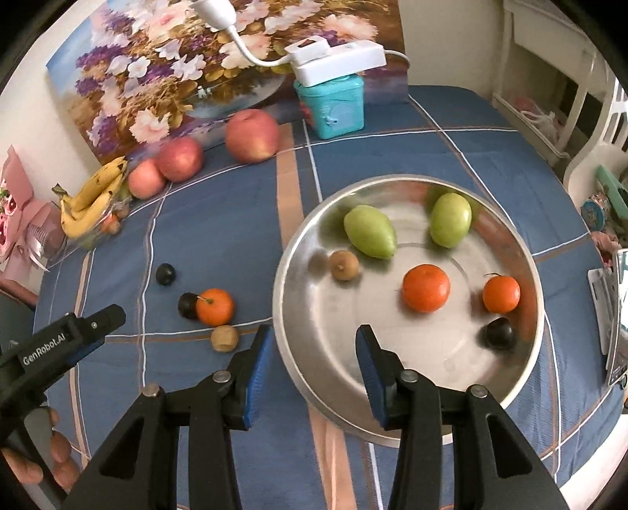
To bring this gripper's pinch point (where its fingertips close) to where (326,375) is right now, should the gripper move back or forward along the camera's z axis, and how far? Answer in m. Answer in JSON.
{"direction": "forward", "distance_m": 0.038}

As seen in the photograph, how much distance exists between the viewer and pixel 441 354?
0.541ft

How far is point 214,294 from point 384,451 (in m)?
0.193

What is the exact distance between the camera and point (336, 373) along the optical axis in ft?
0.566

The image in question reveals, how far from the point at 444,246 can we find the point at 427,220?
0.110ft

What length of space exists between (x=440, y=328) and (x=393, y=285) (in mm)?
55

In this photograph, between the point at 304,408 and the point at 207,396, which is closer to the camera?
the point at 207,396

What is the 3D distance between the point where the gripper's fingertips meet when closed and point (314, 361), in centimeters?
5.3

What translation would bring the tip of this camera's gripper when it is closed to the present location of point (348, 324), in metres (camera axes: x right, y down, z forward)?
(0.028, 0.008, 0.061)

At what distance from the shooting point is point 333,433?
0.155 m

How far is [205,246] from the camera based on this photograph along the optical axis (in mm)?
250

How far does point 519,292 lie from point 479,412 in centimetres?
15.1

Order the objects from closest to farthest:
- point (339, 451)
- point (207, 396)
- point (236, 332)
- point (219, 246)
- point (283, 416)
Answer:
1. point (207, 396)
2. point (339, 451)
3. point (283, 416)
4. point (236, 332)
5. point (219, 246)

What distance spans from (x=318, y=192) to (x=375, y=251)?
9.4 cm

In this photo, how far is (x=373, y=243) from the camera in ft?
0.617

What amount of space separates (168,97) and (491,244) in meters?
0.464

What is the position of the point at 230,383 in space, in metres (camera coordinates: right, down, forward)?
(-0.028, 0.039, 0.072)

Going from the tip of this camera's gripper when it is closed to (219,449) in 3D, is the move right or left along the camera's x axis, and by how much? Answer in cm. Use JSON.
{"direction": "left", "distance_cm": 2.5}

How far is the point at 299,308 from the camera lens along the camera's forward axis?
188 millimetres

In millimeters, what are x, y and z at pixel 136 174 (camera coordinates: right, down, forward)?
(-281, -152, 285)

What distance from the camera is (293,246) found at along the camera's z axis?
0.637ft

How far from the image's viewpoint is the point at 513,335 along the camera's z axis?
0.465 ft

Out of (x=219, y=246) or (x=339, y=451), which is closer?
(x=339, y=451)

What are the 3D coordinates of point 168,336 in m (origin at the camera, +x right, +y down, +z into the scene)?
(-0.153, 0.071, 0.216)

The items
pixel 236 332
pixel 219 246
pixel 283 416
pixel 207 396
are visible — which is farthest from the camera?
pixel 219 246

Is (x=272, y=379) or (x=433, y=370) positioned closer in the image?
(x=433, y=370)

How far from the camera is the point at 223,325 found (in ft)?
0.643
